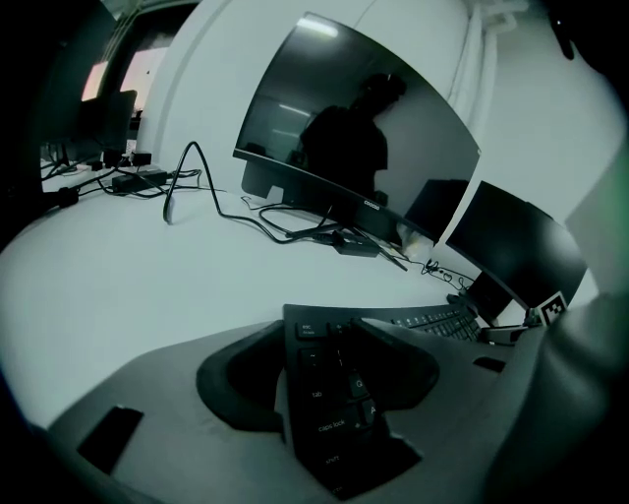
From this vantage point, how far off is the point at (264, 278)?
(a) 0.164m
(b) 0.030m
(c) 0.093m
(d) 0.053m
a
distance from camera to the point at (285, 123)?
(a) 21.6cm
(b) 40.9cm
a
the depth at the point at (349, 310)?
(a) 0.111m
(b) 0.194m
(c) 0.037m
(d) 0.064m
a
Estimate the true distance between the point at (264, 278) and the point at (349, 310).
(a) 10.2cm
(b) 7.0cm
a
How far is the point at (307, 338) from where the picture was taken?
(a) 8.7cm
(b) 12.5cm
a
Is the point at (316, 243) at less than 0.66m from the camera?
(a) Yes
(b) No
a
